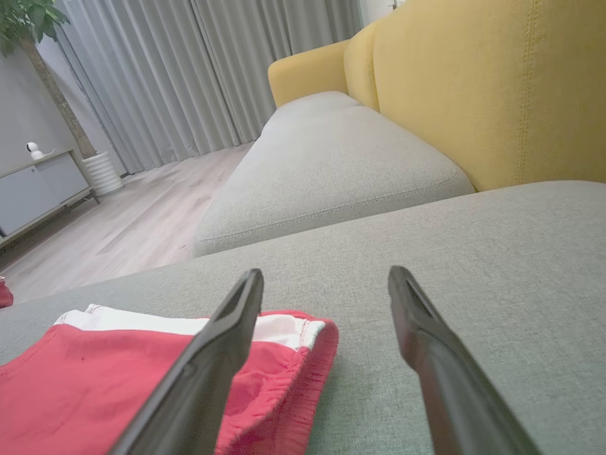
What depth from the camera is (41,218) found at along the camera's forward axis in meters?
2.271

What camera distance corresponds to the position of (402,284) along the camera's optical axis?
9.4 cm

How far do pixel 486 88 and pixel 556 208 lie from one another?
275mm

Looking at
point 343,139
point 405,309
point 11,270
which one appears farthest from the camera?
point 11,270

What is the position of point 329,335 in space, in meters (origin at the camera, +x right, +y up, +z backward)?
(0.016, -0.068, -0.190)

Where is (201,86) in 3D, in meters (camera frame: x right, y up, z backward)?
(-1.076, 1.500, -3.488)

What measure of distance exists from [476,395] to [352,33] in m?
3.767

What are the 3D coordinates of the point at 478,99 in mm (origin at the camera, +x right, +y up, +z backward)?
(295, 215, -518)

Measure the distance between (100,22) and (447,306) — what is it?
4.247 metres

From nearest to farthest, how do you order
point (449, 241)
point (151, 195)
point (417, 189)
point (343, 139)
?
1. point (449, 241)
2. point (417, 189)
3. point (343, 139)
4. point (151, 195)

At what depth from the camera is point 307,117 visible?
1.375 meters

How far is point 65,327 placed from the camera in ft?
0.985

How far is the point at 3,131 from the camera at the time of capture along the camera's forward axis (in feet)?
8.232

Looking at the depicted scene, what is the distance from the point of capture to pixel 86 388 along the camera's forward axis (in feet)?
0.766

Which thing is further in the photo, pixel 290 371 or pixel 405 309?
pixel 290 371

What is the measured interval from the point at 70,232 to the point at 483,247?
8.878ft

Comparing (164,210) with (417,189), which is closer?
(417,189)

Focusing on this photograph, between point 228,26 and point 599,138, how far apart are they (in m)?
3.572

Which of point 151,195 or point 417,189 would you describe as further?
point 151,195

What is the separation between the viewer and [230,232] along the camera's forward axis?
580mm

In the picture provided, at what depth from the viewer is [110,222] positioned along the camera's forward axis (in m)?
2.220

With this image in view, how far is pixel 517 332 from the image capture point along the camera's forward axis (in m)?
0.183

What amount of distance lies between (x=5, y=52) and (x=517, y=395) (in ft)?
12.768
